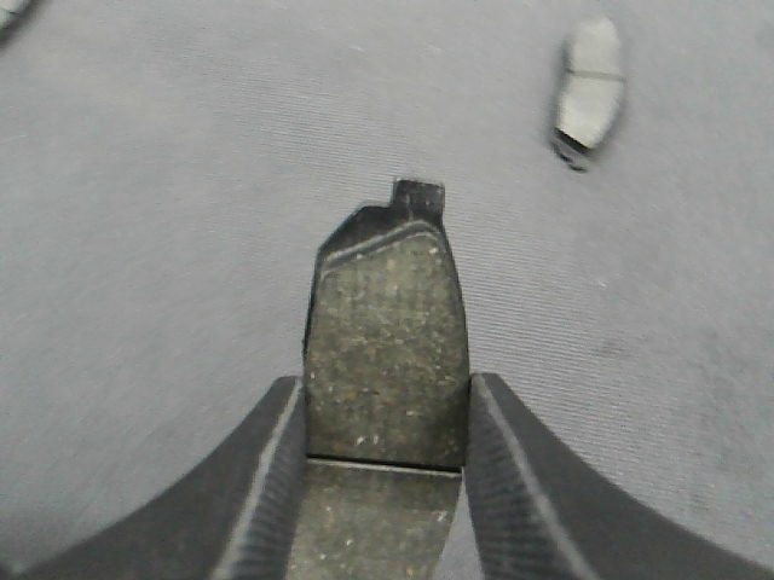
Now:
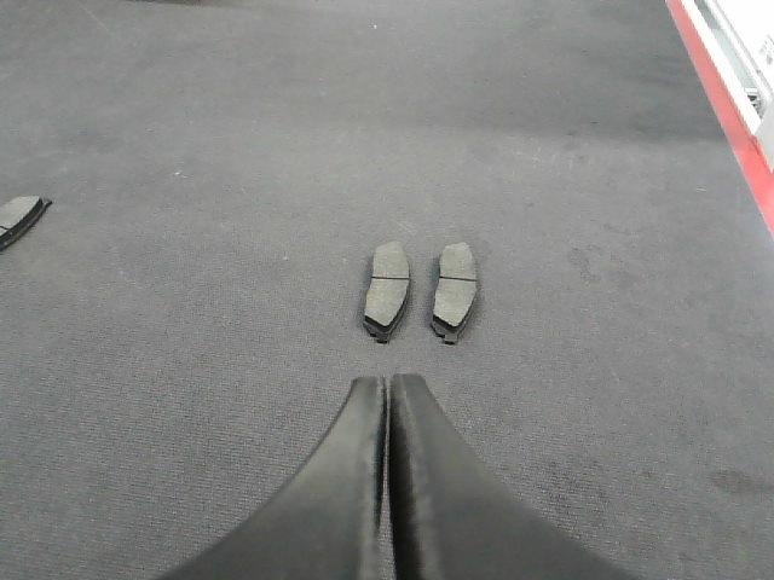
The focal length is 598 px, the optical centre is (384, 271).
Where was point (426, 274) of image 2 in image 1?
[549, 68]
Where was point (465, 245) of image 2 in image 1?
[607, 23]
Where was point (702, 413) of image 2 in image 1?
out of view
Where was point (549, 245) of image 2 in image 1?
[730, 20]
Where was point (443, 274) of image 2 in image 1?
[575, 69]
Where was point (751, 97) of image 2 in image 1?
out of view
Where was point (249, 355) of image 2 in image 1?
[319, 184]
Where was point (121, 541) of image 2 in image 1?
[188, 406]
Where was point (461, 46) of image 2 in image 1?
out of view
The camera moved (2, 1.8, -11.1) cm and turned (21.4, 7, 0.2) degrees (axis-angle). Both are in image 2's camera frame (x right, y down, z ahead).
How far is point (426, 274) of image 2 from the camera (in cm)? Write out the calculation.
Match in image 1: (549, 68)
Lens distortion: small
With the camera's turn undone = (549, 68) rotated by (-21.4, -7, -0.2) degrees = (465, 301)
Parallax in x = 465 − 426 = 39 px
Pixels from centre = 465 − 384 = 81 px
Depth = (focal length × move right − pixels from centre × move ahead) / parallax = (598 × 2 − 81 × (-11.1)) / 39 = (1196 − (-899.1)) / 39 = 2095.1 / 39 = 53.7 cm
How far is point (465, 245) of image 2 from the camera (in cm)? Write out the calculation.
Match in image 1: (607, 23)
Lens distortion: small
With the camera's turn undone = (607, 23) rotated by (-21.4, -7, -0.2) degrees = (513, 263)
Parallax in x = 513 − 465 = 48 px
Pixels from centre = 513 − 384 = 129 px
Depth = (focal length × move right − pixels from centre × move ahead) / parallax = (598 × 2 − 129 × (-11.1)) / 48 = (1196 − (-1431.9)) / 48 = 2627.9 / 48 = 54.7 cm
